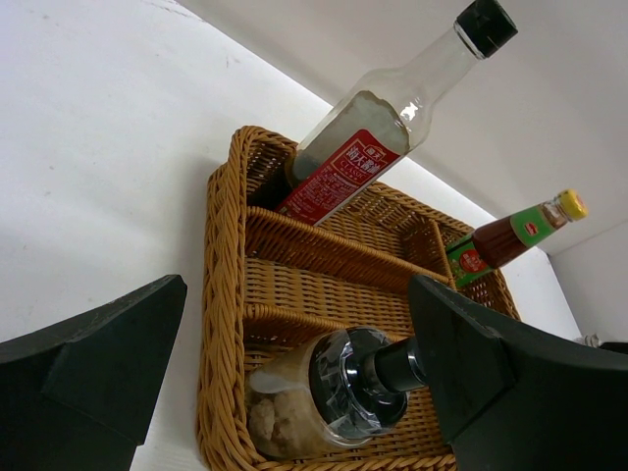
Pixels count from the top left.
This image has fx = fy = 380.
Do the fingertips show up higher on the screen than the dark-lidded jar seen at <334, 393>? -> Yes.
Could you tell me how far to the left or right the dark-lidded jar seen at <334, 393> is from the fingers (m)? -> 0.019 meters right.
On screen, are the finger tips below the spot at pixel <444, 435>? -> No.
